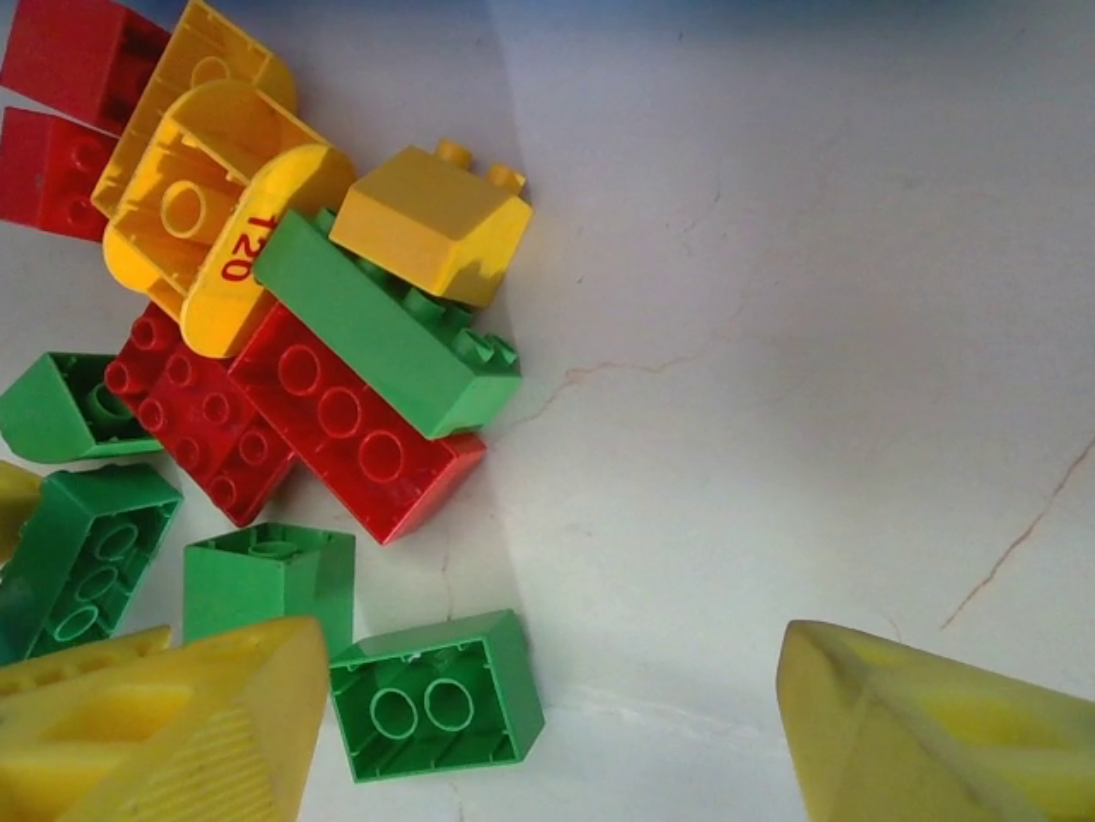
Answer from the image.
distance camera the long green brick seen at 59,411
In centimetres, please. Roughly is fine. 18 centimetres
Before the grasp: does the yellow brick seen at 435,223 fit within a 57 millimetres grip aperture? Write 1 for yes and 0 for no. 1
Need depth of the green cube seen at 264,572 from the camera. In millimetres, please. 167 millimetres
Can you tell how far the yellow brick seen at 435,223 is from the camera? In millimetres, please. 149 millimetres
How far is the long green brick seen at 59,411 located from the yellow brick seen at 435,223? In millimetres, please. 124 millimetres
